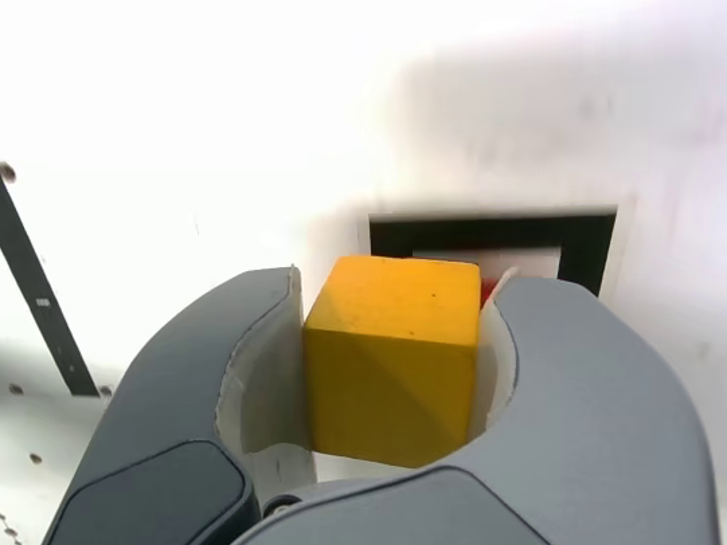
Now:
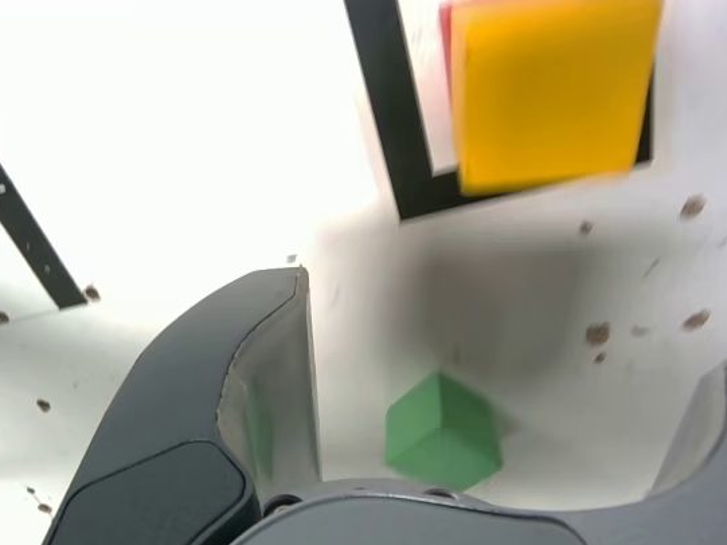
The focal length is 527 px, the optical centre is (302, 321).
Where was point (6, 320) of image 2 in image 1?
[20, 392]
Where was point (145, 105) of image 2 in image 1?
[192, 281]
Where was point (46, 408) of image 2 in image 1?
[37, 461]
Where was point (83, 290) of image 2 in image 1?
[99, 388]
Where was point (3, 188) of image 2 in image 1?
[47, 302]
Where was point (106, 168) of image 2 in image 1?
[145, 312]
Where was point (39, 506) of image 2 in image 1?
[6, 530]
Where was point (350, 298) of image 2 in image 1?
hidden
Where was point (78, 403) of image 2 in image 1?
[68, 463]
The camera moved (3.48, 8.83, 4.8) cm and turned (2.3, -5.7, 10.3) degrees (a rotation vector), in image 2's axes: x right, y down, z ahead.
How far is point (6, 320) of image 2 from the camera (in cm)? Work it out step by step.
Match in image 1: (20, 392)
Lens distortion: small
Without the rotation = (20, 392) rotated by (-2.3, 5.7, -10.3) degrees = (100, 453)
Shift in y = 453 − 320 = 133 px
Pixels from centre = 453 − 321 = 132 px
Depth = (focal length × move down − pixels from centre × move ahead) / shift = (527 × 8.83 − 132 × 4.8) / 133 = (4653.41 − 633.6) / 133 = 4019.81 / 133 = 30.2 cm
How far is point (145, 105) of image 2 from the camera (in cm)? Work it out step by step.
Match in image 1: (192, 281)
Lens distortion: small
Without the rotation = (192, 281) rotated by (-2.3, 5.7, -10.3) degrees = (242, 318)
Shift in y = 318 − 105 = 213 px
Pixels from centre = 318 − 321 = -3 px
Depth = (focal length × move down − pixels from centre × move ahead) / shift = (527 × 8.83 − (-3) × 4.8) / 213 = (4653.41 − (-14.4)) / 213 = 4667.81 / 213 = 21.9 cm
